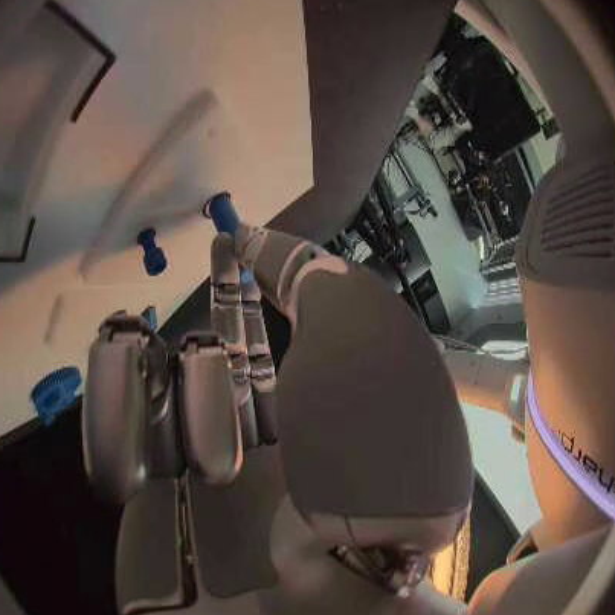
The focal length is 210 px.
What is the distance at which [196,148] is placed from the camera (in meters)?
0.08

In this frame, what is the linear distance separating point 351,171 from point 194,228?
0.753 ft

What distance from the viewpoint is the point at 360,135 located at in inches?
7.59

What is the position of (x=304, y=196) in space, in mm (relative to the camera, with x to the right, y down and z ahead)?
(-3, -110, 241)

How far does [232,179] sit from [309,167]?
91mm

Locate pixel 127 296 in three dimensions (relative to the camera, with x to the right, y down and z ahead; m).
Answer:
(-0.145, -0.009, 0.127)

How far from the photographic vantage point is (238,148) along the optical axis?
10.9 centimetres

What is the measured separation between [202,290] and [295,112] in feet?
0.73

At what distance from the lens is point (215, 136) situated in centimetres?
8.9

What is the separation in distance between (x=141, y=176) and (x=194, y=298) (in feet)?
0.70

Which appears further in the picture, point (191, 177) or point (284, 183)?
point (284, 183)

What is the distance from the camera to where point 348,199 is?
1.252 feet

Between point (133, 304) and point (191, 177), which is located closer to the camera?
point (191, 177)

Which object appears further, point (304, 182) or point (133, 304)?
point (304, 182)

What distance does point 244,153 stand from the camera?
0.12m

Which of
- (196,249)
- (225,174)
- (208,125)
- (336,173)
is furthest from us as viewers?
(336,173)

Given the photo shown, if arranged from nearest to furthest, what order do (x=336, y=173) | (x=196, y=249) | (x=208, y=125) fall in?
1. (x=208, y=125)
2. (x=196, y=249)
3. (x=336, y=173)

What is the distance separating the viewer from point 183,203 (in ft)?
0.35

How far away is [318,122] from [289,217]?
0.442ft

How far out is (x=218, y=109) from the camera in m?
0.08

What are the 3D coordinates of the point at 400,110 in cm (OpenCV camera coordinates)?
(11.0, -18.2, 18.5)

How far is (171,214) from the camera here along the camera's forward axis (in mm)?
104

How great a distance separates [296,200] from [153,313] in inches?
7.47
